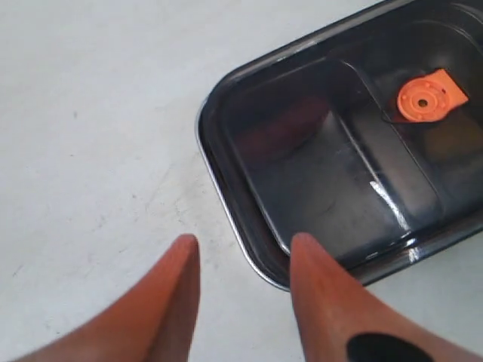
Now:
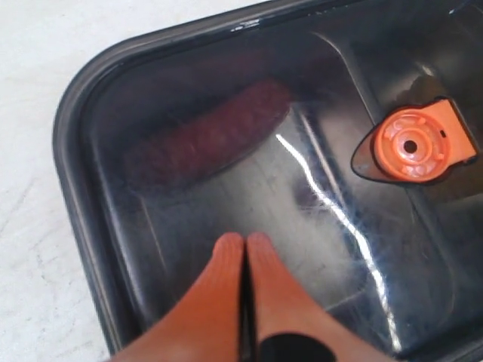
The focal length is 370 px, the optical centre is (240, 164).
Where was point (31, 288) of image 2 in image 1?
[173, 227]
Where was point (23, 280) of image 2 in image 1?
[168, 222]
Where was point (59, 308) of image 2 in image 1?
hidden
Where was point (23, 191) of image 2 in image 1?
[166, 171]
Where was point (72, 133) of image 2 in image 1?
[203, 122]
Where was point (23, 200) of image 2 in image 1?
[166, 177]
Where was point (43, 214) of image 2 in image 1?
[178, 185]
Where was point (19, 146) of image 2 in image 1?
[163, 146]
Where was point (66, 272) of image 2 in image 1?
[192, 218]
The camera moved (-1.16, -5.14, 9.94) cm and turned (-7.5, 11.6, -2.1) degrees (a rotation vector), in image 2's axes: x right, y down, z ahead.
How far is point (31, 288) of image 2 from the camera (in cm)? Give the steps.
Same point in image 1: (173, 227)
Lens distortion: small
Without the rotation = (173, 227) rotated by (7.5, -11.6, 2.1) degrees = (91, 176)
Disparity in y = 176 − 288 = -112 px
Pixels from centre = 176 − 164 = 12 px
Depth = (focal length × move down − pixels from centre × move ahead) / disparity = (370 × (-5.14) − 12 × 9.94) / (-112) = (-1901.8 − 119.28) / (-112) = -2021.08 / (-112) = 18.0 cm
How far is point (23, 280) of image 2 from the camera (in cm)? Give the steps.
Same point in image 1: (168, 222)
Lens distortion: small
Without the rotation = (168, 222) rotated by (7.5, -11.6, 2.1) degrees = (86, 171)
Disparity in y = 171 − 280 = -109 px
Pixels from centre = 171 − 164 = 7 px
Depth = (focal length × move down − pixels from centre × move ahead) / disparity = (370 × (-5.14) − 7 × 9.94) / (-109) = (-1901.8 − 69.58) / (-109) = -1971.38 / (-109) = 18.1 cm
